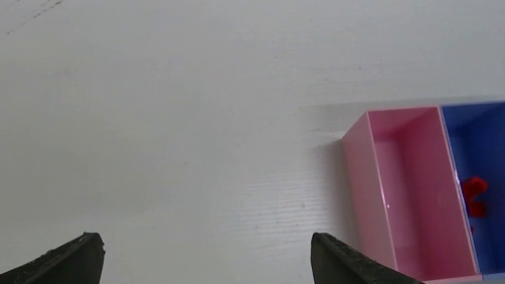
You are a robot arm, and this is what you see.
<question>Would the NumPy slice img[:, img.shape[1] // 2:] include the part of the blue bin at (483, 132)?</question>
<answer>yes</answer>
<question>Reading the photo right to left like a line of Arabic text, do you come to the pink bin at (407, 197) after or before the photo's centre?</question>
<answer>before</answer>
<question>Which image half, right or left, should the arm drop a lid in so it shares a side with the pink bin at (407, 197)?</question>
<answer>right</answer>
